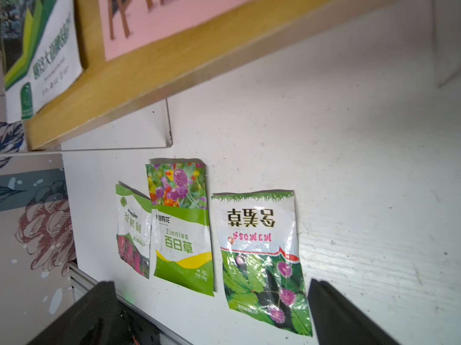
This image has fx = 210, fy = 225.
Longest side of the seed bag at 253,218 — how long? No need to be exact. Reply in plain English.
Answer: Best guess, 15 cm.
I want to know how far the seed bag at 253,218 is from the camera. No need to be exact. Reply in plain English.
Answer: Somewhere near 24 cm.
